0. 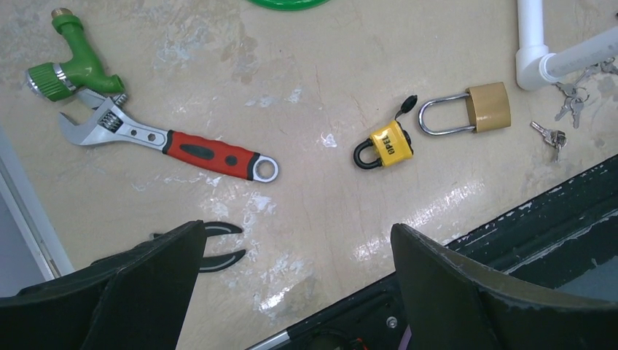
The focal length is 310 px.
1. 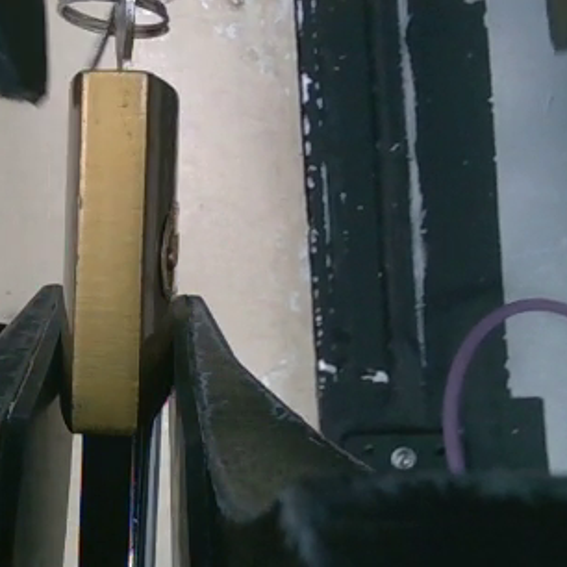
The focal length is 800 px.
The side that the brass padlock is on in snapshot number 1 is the left.
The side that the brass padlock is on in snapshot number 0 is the right.
